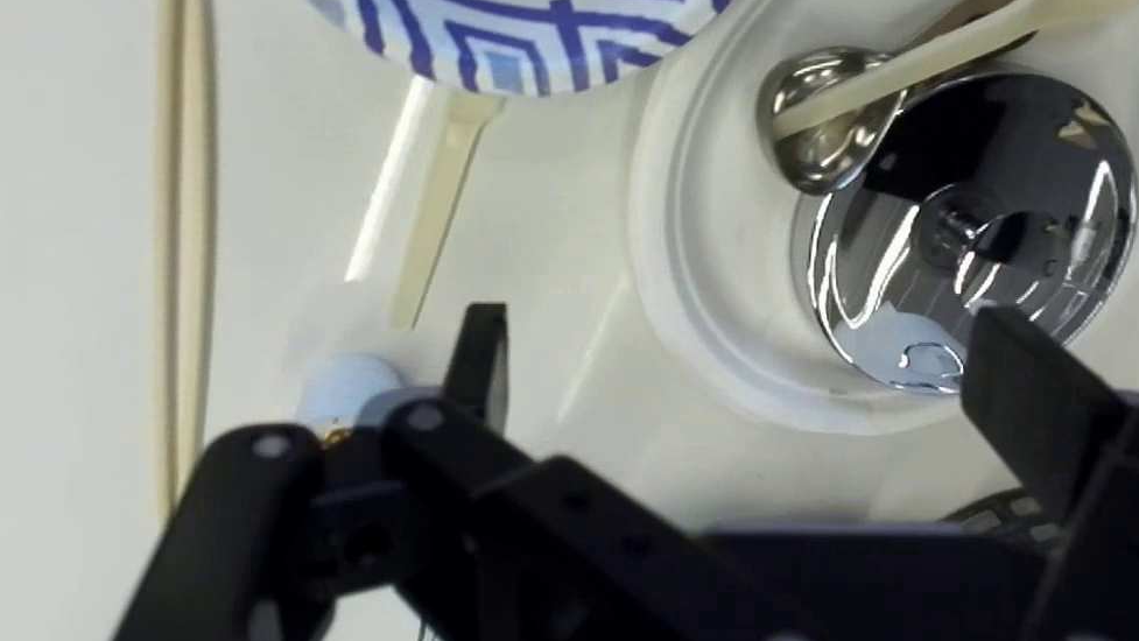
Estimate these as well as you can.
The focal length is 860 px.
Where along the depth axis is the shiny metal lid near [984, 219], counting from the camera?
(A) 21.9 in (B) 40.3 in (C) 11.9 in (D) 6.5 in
C
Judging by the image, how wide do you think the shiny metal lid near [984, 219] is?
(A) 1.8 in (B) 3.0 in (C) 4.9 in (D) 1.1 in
C
